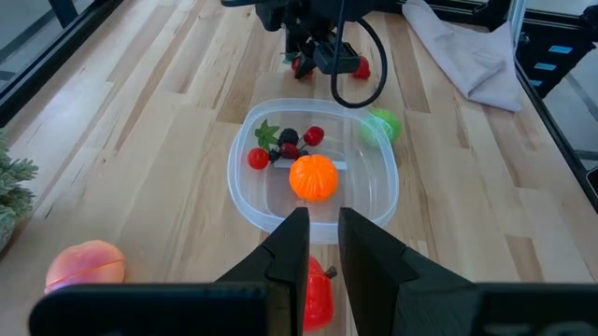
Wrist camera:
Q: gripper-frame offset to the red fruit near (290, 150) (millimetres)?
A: Using the gripper's own axes, the move from the fingertips to the red fruit near (290, 150) is 24 millimetres to the left, 43 millimetres down and 245 millimetres forward.
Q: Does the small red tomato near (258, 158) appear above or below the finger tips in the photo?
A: In the photo, the small red tomato near (258, 158) is above the finger tips.
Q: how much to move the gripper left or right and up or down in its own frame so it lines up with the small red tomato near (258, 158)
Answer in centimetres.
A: The alignment correction needed for the small red tomato near (258, 158) in the gripper's own frame is 6.0 centimetres to the left and 4.8 centimetres down.
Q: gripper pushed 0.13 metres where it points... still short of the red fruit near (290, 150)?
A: yes
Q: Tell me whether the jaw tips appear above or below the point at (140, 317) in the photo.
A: The jaw tips appear above the point at (140, 317) in the photo.
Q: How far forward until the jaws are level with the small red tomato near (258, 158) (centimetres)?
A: I'd say 23.1 centimetres.
